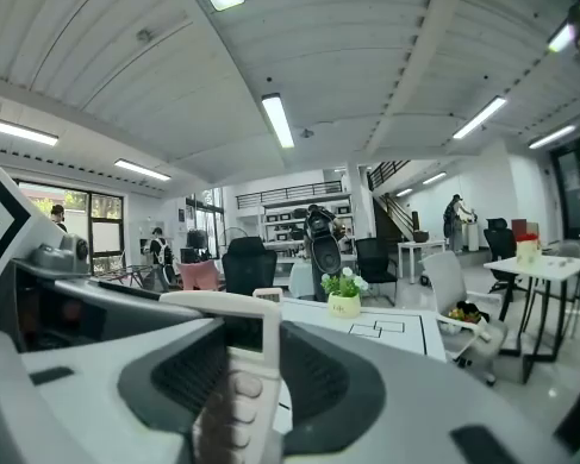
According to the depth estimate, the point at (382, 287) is 10 ft from the camera.
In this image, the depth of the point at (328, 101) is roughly 7 ft.
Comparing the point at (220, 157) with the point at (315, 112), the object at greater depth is the point at (220, 157).
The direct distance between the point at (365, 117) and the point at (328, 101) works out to 3 ft.
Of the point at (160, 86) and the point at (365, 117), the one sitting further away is the point at (365, 117).
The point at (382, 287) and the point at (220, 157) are 13 ft apart.
